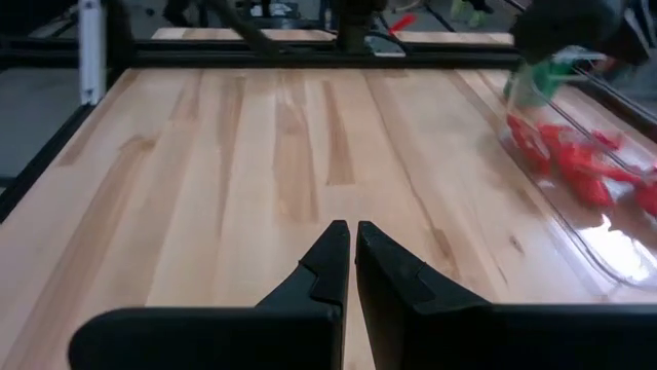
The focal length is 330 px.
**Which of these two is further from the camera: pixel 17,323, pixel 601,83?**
pixel 601,83

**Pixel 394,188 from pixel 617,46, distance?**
8.9 in

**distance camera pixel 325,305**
2.3 in

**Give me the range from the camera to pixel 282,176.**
13.7 in

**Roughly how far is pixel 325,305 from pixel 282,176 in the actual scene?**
11.6 in

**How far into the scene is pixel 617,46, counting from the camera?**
11.2 in

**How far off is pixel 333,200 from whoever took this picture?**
12.8 in

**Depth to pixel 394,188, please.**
13.5 in

